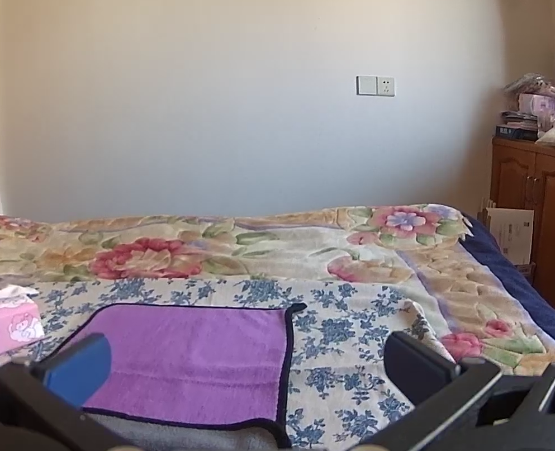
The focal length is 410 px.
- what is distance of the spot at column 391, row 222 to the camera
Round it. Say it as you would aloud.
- one hundred five centimetres
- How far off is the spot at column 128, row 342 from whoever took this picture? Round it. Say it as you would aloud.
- forty-eight centimetres
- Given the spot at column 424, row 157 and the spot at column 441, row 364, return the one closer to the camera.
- the spot at column 441, row 364
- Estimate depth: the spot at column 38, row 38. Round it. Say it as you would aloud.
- one hundred sixty-seven centimetres
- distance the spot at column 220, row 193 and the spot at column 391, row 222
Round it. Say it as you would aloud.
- one hundred centimetres
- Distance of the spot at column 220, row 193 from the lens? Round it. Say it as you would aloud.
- one hundred eighty-seven centimetres
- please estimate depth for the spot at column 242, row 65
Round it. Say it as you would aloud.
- one hundred seventy-three centimetres
